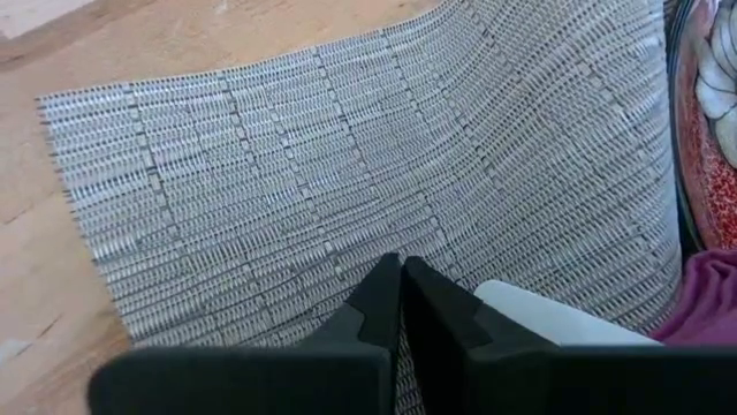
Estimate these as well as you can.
From where the picture was taken, point x=271, y=212 is about 10 centimetres away.
The real-world distance between point x=215, y=268 and point x=130, y=183 is approximately 3 centimetres.
Of point x=187, y=156 and point x=424, y=47, the one nearer the lens is point x=187, y=156.
The distance between the camera and point x=215, y=268 comes out to 9 centimetres.
Taking depth into account, point x=271, y=212 and point x=424, y=47 are 7 centimetres apart.
